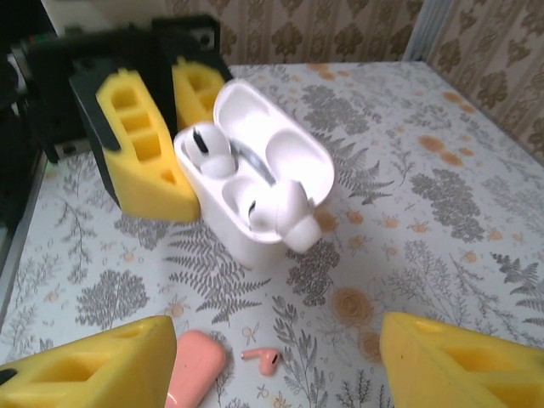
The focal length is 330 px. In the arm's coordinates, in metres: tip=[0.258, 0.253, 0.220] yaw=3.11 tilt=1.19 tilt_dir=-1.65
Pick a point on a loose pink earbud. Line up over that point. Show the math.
Loose pink earbud: at (262, 358)
Where the gripper would land: below the picture
Gap right in the picture ≈ 0.011 m
Gap up in the picture ≈ 0.057 m
Picture right, in the arm's axes = (cos(yaw), sin(yaw)) = (cos(3.11), sin(3.11)) = (-1.000, 0.032)
Picture up, in the arm's axes = (-sin(yaw), cos(yaw)) = (-0.032, -1.000)
Move = gap right * picture right + gap up * picture up = 0.011 * (-1.000, 0.032) + 0.057 * (-0.032, -1.000) = (-0.013, -0.057) m
Target = tip + move = (0.258, 0.253) + (-0.013, -0.057) = (0.245, 0.196) m
Length of the move = sqrt((-0.013)^2 + (-0.057)^2) = 0.058 m
Lined up to begin with (within 0.02 m)? 0.058 >= 0.02, so no
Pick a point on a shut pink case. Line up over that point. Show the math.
Shut pink case: at (191, 367)
Where the gripper would land: below the picture
Gap right in the picture ≈ -0.044 m
Gap up in the picture ≈ 0.047 m
Picture right, in the arm's axes = (cos(yaw), sin(yaw)) = (cos(3.11), sin(3.11)) = (-1.000, 0.032)
Picture up, in the arm's axes = (-sin(yaw), cos(yaw)) = (-0.032, -1.000)
Move = gap right * picture right + gap up * picture up = -0.044 * (-1.000, 0.032) + 0.047 * (-0.032, -1.000) = (0.042, -0.048) m
Target = tip + move = (0.258, 0.253) + (0.042, -0.048) = (0.300, 0.205) m
Length of the move = sqrt(0.042^2 + (-0.048)^2) = 0.064 m
Lined up to begin with (within 0.02 m)? 0.064 >= 0.02, so no
